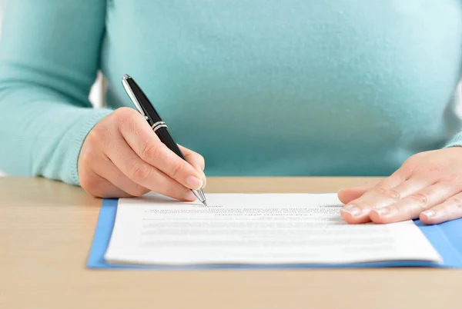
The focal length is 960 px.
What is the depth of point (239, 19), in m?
0.84
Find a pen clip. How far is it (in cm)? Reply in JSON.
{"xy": [132, 94], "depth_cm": 70.0}
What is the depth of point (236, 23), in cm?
84.1
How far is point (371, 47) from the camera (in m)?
0.84
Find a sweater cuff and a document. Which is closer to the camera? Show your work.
Sweater cuff: at (79, 143), depth ~ 73.4 cm
Document: at (255, 232), depth ~ 60.1 cm
Compare the depths: 60.1 < 73.4
Closer: document
